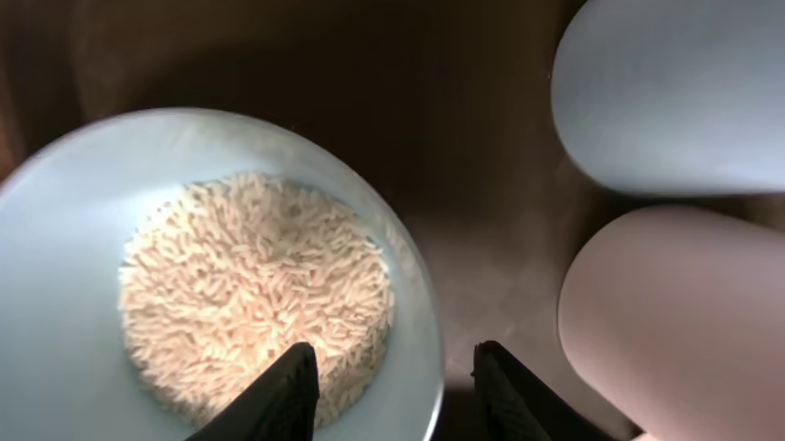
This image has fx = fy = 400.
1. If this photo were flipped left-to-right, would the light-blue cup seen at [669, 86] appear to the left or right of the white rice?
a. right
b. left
b
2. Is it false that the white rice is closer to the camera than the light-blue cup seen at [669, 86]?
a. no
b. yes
b
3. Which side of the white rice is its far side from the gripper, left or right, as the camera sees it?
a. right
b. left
b
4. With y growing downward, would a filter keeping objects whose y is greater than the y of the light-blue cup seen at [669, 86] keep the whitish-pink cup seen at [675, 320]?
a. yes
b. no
a
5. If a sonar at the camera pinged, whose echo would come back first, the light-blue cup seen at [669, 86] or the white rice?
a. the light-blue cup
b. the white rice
a
